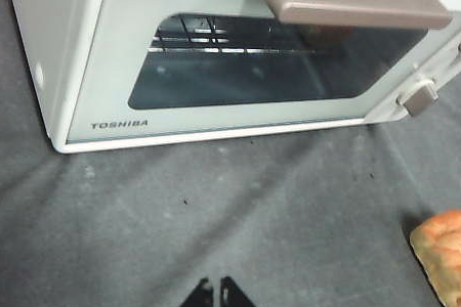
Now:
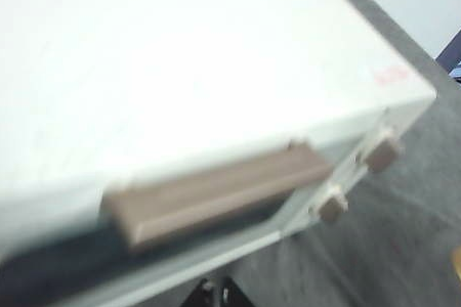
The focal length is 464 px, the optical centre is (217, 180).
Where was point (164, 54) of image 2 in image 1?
out of view
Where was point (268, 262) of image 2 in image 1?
[344, 147]
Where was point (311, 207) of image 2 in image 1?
[400, 95]
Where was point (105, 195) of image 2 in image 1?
out of view
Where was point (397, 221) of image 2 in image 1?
out of view
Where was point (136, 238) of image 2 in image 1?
[281, 15]
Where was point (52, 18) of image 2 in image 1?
out of view
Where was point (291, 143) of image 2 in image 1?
out of view
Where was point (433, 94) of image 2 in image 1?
out of view
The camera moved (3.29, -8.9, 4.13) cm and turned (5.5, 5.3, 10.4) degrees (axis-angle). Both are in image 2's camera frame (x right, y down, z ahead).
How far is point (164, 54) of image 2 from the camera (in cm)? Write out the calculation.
Match in image 1: out of view, so can't triangulate
Depth by eye ≈ 25.8 cm
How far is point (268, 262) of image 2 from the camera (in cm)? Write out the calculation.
Match in image 1: (344, 147)
Lens distortion: small
Corrected for the turn = (344, 147) rotated by (-5.5, -5.3, -10.4) degrees = (295, 174)
Shift in y = 174 - 262 = -88 px
Pixels from centre = 174 - 180 = -6 px
Depth = (focal length * move down - pixels from centre * move ahead) / shift = (464 * (-8.9) - (-6) * 4.13) / (-88) = (-4129.6 - (-24.78)) / (-88) = -4104.82 / (-88) = 46.6 cm
